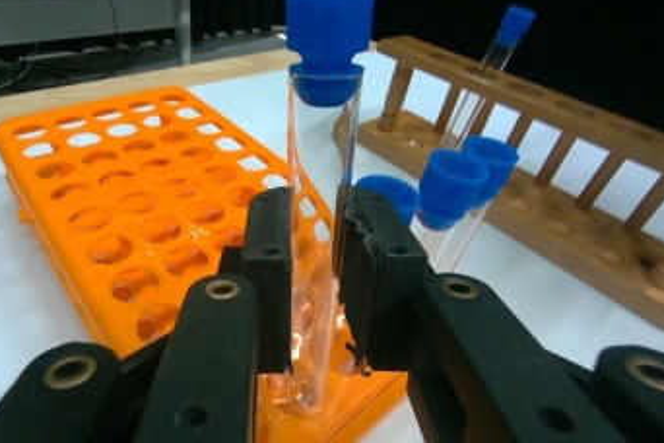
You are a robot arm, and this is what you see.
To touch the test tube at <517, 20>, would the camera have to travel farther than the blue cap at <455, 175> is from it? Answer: yes
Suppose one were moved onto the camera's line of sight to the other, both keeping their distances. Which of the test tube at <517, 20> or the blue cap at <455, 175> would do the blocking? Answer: the blue cap
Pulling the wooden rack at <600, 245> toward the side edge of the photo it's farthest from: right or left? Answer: left
